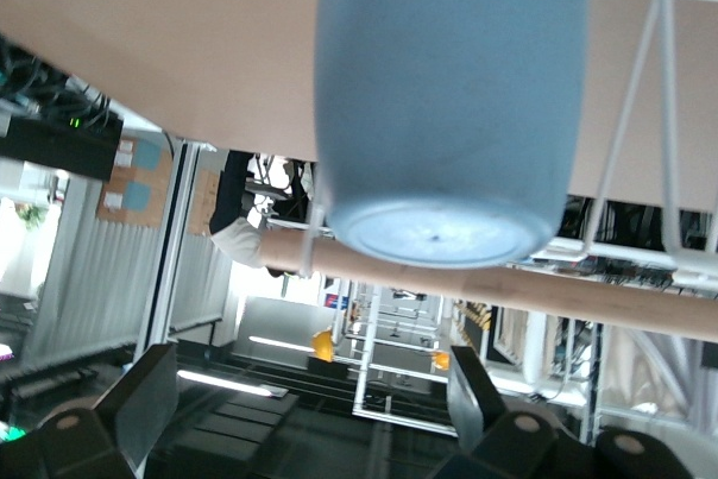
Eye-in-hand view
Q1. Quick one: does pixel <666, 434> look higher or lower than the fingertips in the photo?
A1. Pixel <666, 434> is lower in the photo.

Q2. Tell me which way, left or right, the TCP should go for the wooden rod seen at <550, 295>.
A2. The answer is right.

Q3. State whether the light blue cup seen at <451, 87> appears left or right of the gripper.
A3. That's right.

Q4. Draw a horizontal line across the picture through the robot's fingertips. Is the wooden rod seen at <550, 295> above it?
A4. Yes.

